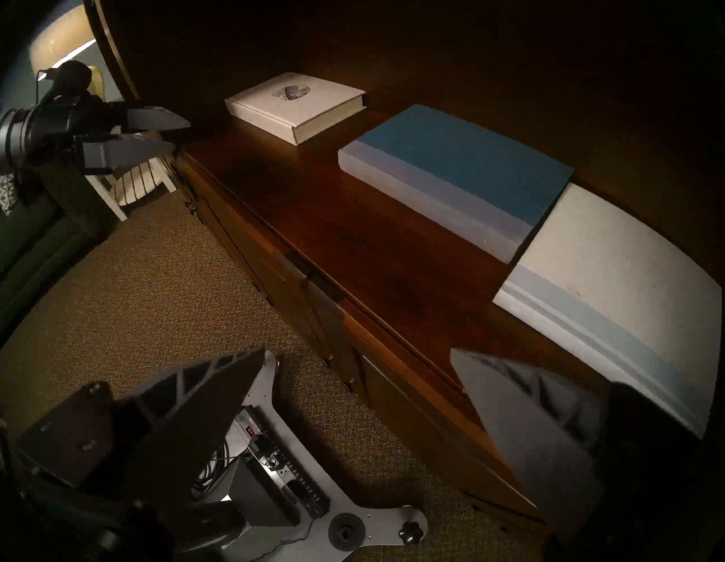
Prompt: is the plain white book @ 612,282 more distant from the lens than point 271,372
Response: No

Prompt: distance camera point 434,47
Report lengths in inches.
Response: 12.3 in

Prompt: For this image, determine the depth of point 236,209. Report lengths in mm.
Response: 353 mm

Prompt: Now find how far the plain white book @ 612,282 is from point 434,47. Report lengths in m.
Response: 0.342 m

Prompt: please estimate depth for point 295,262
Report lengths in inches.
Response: 11.7 in

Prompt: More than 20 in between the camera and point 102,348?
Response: Yes

